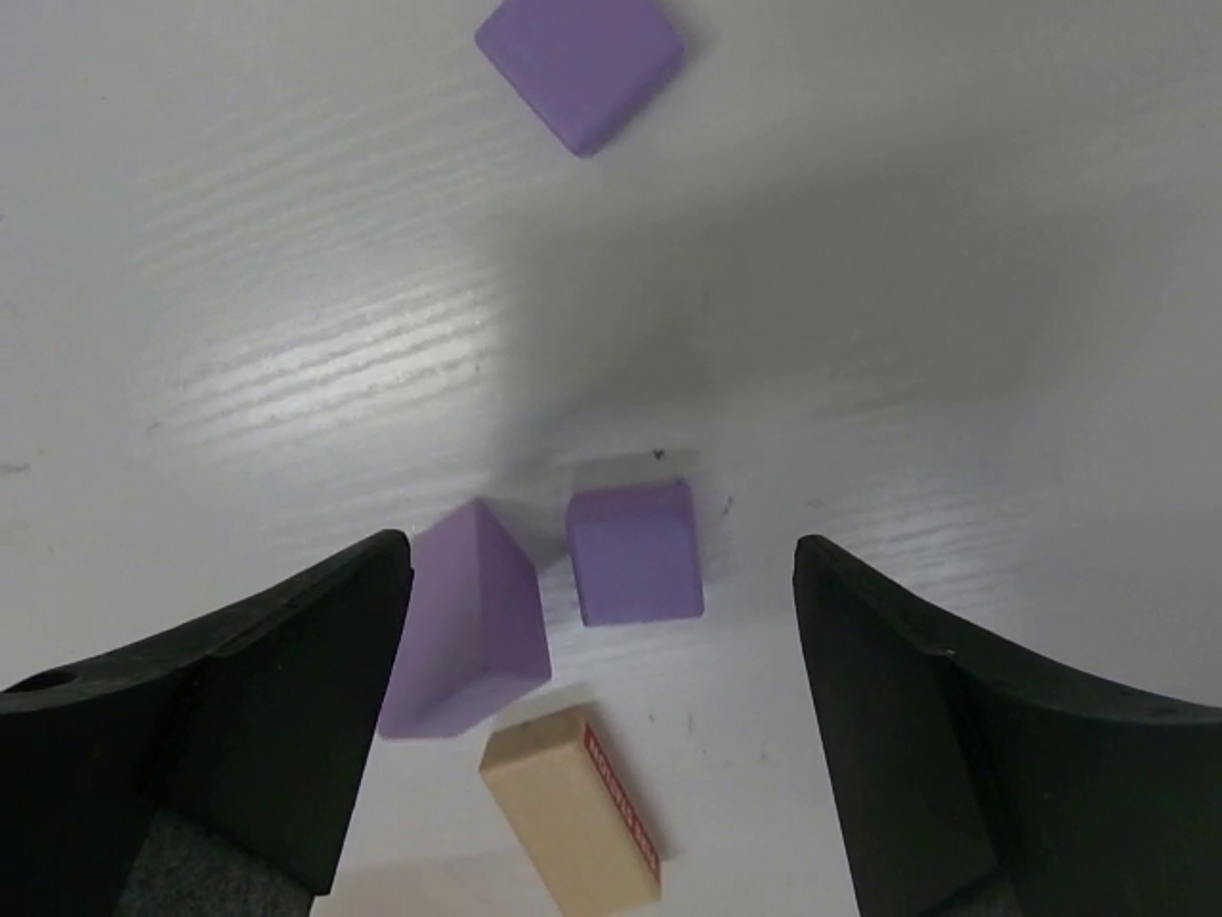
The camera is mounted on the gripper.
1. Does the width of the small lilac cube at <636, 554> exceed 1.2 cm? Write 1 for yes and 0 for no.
1
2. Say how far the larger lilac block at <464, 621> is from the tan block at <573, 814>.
7.4 cm
